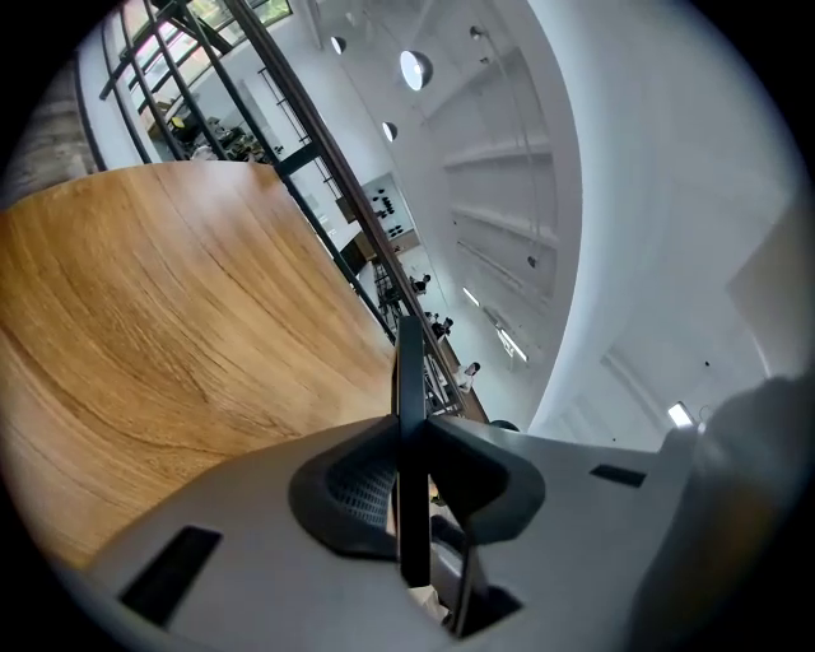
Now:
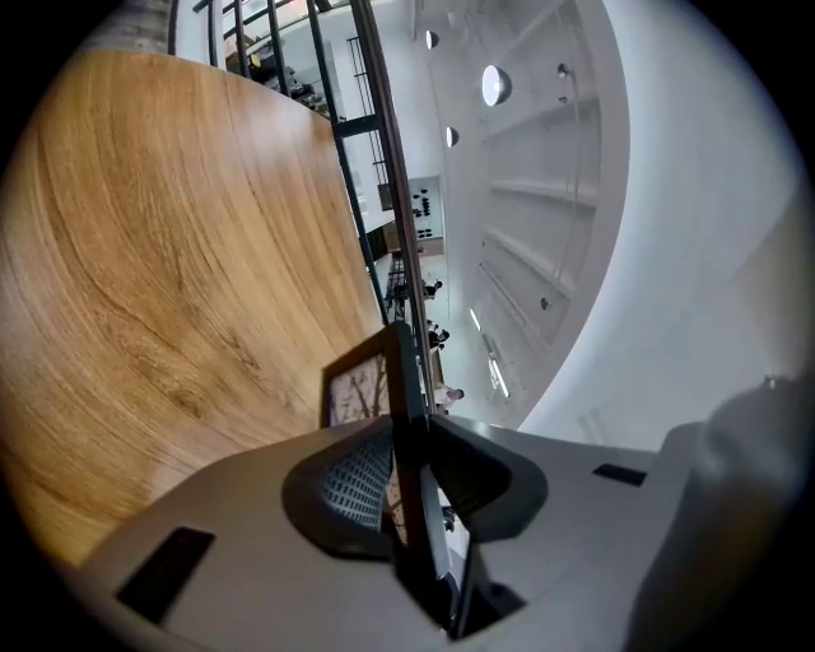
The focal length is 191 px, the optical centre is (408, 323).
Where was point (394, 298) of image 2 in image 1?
[387, 303]
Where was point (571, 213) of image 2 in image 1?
[528, 166]
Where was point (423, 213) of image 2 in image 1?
[387, 212]
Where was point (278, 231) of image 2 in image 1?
[266, 300]
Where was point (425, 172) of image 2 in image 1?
[376, 173]
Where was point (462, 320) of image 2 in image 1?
[459, 301]
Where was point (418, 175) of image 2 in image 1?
[370, 178]
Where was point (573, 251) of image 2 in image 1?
[543, 202]
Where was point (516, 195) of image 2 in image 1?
[470, 166]
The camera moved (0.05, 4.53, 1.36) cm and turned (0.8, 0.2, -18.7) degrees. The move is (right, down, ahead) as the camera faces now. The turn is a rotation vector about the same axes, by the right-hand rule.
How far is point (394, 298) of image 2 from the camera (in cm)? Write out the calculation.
Same point in image 1: (387, 303)
Lens distortion: small
Corrected for the turn = (387, 303) rotated by (-0.8, -0.2, 18.7) degrees = (393, 300)
Disparity in y = 300 − 298 = 2 px, too small to triangulate
Depth ≈ 462.6 cm
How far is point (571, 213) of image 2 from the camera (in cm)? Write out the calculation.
Same point in image 1: (528, 166)
Lens distortion: too large to triangulate
Depth ≈ 219.0 cm
